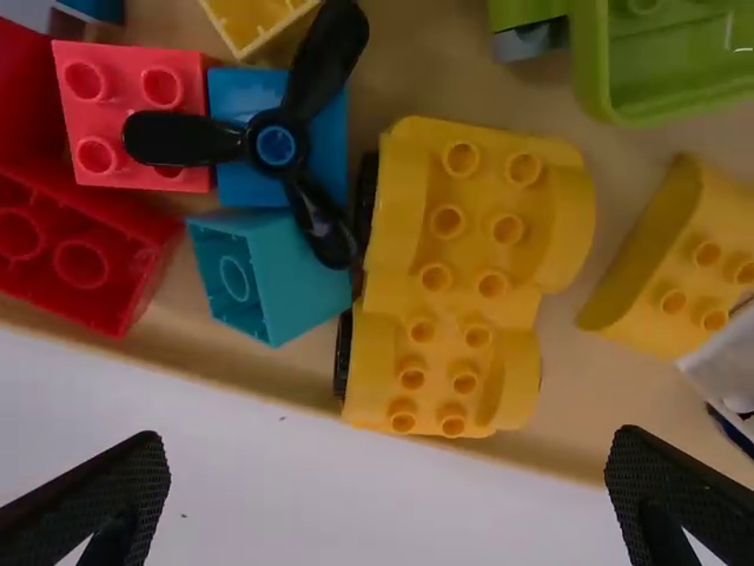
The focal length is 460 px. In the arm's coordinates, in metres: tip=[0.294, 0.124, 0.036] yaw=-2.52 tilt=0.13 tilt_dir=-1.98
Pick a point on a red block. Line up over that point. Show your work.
Red block: pixel (85, 252)
Going straight down, the gripper lands at: (373, 361)
Gap right in the image ≈ -0.075 m
Gap up in the image ≈ 0.031 m
Image right, in the arm's axes = (cos(yaw), sin(yaw)) = (cos(-2.52), sin(-2.52)) = (-0.813, -0.582)
Image up, in the arm's axes = (-sin(yaw), cos(yaw)) = (0.582, -0.813)
Move = gap right × image right + gap up × image up = -0.075 × (-0.813, -0.582) + 0.031 × (0.582, -0.813) = (0.079, 0.018) m
Goal = tip + move = (0.294, 0.124) + (0.079, 0.018) = (0.373, 0.142) m
Distance to move = √(0.079² + 0.018²) = 0.081 m
Lined up to begin with (within 0.02 m)? 0.081 ≥ 0.02, so no
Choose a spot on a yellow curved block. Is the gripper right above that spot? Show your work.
Yellow curved block: pixel (674, 283)
Going straight down, the gripper lands at: (373, 361)
Gap right in the image ≈ 0.093 m
Gap up in the image ≈ 0.015 m
Image right, in the arm's axes = (cos(yaw), sin(yaw)) = (cos(-2.52), sin(-2.52)) = (-0.813, -0.582)
Image up, in the arm's axes = (-sin(yaw), cos(yaw)) = (0.582, -0.813)
Move = gap right × image right + gap up × image up = 0.093 × (-0.813, -0.582) + 0.015 × (0.582, -0.813) = (-0.067, -0.066) m
Goal = tip + move = (0.294, 0.124) + (-0.067, -0.066) = (0.227, 0.058) m
Distance to move = √((-0.067)² + (-0.066)²) = 0.094 m
Lined up (within 0.02 m)? 0.094 ≥ 0.02, so no
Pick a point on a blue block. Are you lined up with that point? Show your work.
Blue block: pixel (268, 288)
Going straight down, the gripper lands at: (373, 361)
Gap right in the image ≈ -0.026 m
Gap up in the image ≈ 0.024 m
Image right, in the arm's axes = (cos(yaw), sin(yaw)) = (cos(-2.52), sin(-2.52)) = (-0.813, -0.582)
Image up, in the arm's axes = (-sin(yaw), cos(yaw)) = (0.582, -0.813)
Move = gap right × image right + gap up × image up = -0.026 × (-0.813, -0.582) + 0.024 × (0.582, -0.813) = (0.035, -0.004) m
Goal = tip + move = (0.294, 0.124) + (0.035, -0.004) = (0.329, 0.120) m
Distance to move = √(0.035² + (-0.004)²) = 0.035 m
Lined up (within 0.02 m)? 0.035 ≥ 0.02, so no
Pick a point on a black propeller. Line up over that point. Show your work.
Black propeller: pixel (158, 138)
Going straight down, the gripper lands at: (373, 361)
Gap right in the image ≈ -0.049 m
Gap up in the image ≈ 0.059 m
Image right, in the arm's axes = (cos(yaw), sin(yaw)) = (cos(-2.52), sin(-2.52)) = (-0.813, -0.582)
Image up, in the arm's axes = (-sin(yaw), cos(yaw)) = (0.582, -0.813)
Move = gap right × image right + gap up × image up = -0.049 × (-0.813, -0.582) + 0.059 × (0.582, -0.813) = (0.074, -0.019) m
Goal = tip + move = (0.294, 0.124) + (0.074, -0.019) = (0.368, 0.105) m
Distance to move = √(0.074² + (-0.019)²) = 0.076 m
Lined up to begin with (within 0.02 m)? 0.076 ≥ 0.02, so no
